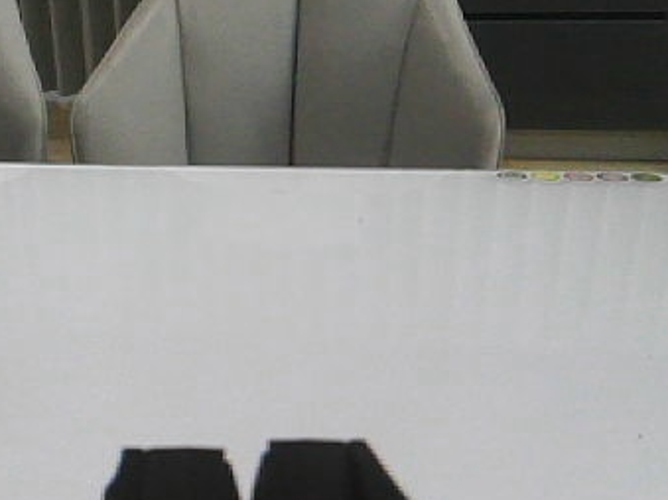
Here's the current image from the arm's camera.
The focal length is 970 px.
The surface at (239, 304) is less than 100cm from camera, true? Yes.
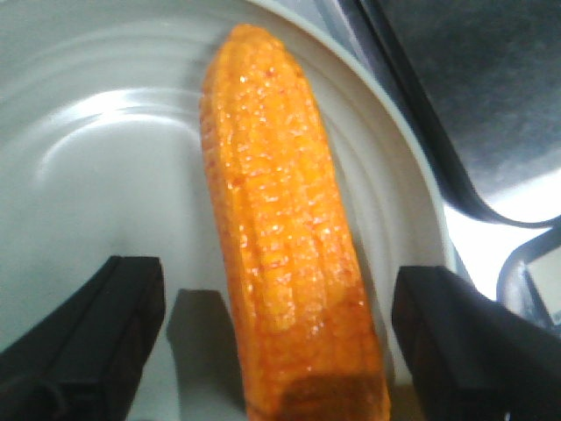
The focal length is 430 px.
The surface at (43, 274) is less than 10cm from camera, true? No.
